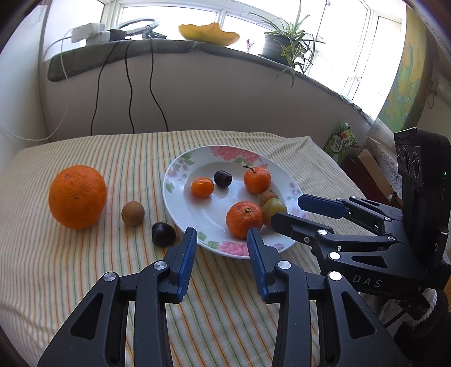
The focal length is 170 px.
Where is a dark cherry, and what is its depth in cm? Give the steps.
Pixel: (163, 233)
Edge pixels: (164, 222), (164, 248)
Size in pixels = 248 - 222 = 26 px
Real size ≈ 2.5 cm
Distance from the camera = focal length · real size / size in pixels = 170 · 2.5 / 26 = 16.3 cm
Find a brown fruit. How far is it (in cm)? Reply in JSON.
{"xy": [133, 213], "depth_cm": 15.8}
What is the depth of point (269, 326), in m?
0.117
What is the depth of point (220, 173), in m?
0.223
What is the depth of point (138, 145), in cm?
26.8
